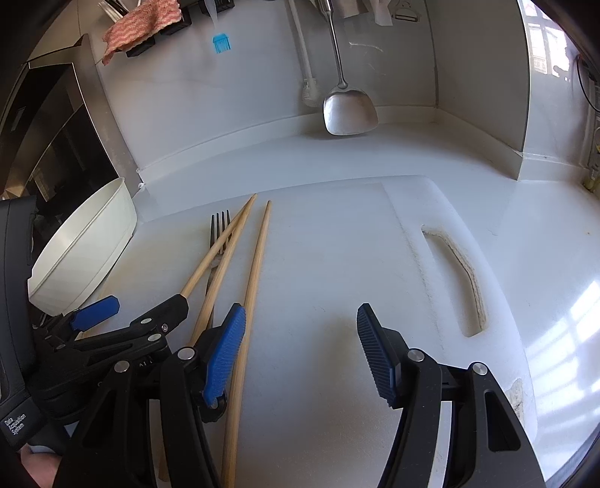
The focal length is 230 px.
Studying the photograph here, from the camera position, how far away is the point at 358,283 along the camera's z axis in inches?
5.83

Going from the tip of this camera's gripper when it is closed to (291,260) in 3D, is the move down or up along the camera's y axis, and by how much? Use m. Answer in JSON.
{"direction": "up", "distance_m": 0.033}

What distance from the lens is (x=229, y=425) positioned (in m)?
0.092

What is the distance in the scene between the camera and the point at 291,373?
0.116 meters

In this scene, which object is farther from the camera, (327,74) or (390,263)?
(327,74)

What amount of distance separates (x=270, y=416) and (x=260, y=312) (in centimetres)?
6.7

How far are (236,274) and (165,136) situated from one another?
18.57 inches

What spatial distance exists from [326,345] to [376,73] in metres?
0.494

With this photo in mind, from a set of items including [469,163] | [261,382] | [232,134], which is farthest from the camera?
[232,134]

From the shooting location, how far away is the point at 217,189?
313 mm

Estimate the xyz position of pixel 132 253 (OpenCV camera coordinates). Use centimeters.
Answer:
(-21.7, -0.3, 23.8)

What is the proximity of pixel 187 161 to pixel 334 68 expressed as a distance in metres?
0.383

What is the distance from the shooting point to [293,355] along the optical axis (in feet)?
0.404

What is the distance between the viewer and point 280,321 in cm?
14.0

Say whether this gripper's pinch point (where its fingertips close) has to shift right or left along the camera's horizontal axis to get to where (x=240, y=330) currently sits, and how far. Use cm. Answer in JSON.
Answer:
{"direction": "left", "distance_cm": 3.2}

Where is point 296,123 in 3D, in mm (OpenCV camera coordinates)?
(-10, -273, 419)

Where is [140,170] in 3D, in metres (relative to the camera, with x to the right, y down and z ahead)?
(-0.425, -0.224, 0.468)

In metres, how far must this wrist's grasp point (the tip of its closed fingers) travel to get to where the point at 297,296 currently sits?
0.024

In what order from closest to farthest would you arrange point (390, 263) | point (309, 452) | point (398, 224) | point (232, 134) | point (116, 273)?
point (309, 452) → point (390, 263) → point (398, 224) → point (116, 273) → point (232, 134)

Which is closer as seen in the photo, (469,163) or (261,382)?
(261,382)

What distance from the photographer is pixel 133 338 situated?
3.51 inches

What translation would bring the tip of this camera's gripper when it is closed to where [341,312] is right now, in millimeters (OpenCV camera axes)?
(23, -2, 7)

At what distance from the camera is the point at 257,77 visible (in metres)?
0.352

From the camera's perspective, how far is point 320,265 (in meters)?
0.165

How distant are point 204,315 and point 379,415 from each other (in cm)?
11.9

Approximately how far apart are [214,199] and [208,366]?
264mm

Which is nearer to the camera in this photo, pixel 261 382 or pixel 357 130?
pixel 261 382
